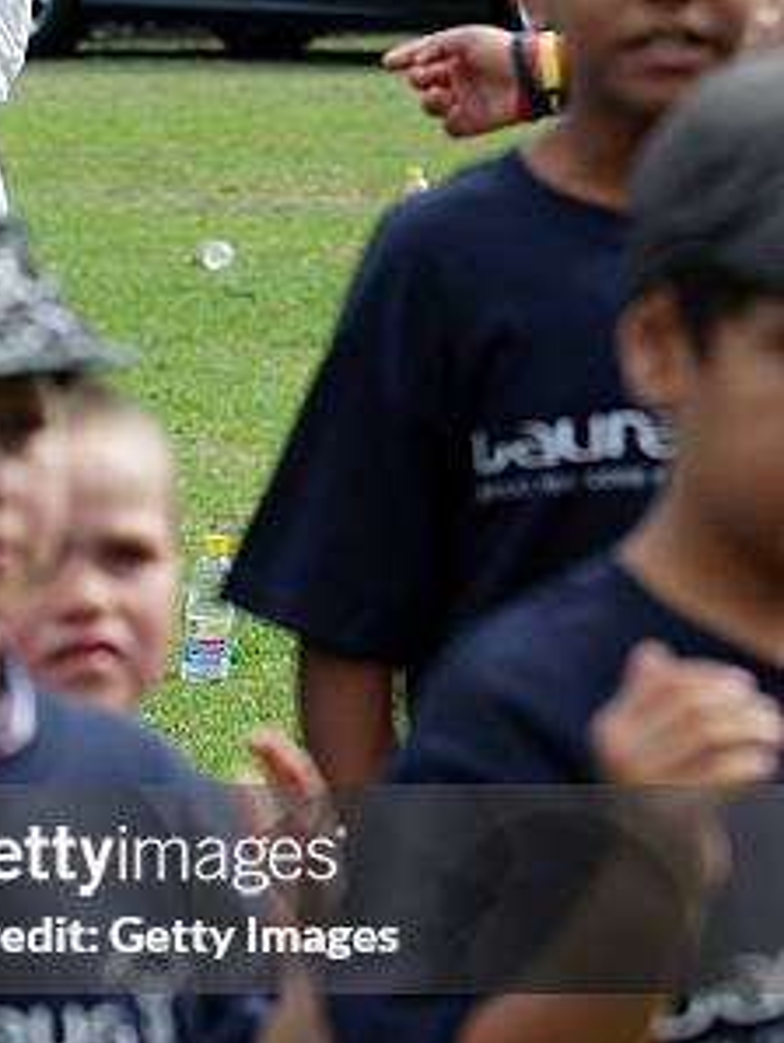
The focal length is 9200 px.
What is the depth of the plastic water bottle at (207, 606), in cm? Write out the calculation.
Opposite edges: (213, 532), (205, 682)
Physical span ≈ 27.9 cm
Apparent span = √((213 - 205)² + (682 - 532)²) = 150 px
Distance = focal length × physical span / apparent span = 9200 × 27.9 / 150 = 1711.2 cm
